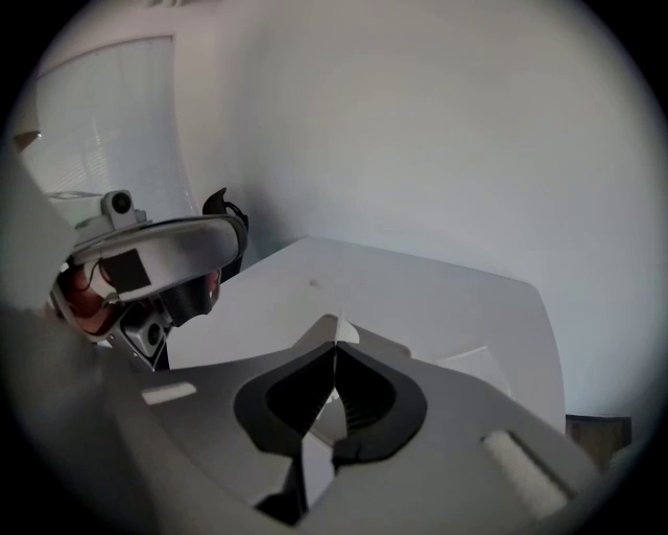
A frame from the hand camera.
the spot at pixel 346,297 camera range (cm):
36.6
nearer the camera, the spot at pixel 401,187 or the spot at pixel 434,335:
spot at pixel 434,335
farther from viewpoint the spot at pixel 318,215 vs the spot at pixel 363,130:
spot at pixel 318,215
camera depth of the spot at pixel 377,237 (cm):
52.5
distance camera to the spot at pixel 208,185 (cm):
93.9
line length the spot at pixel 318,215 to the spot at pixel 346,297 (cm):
38.7
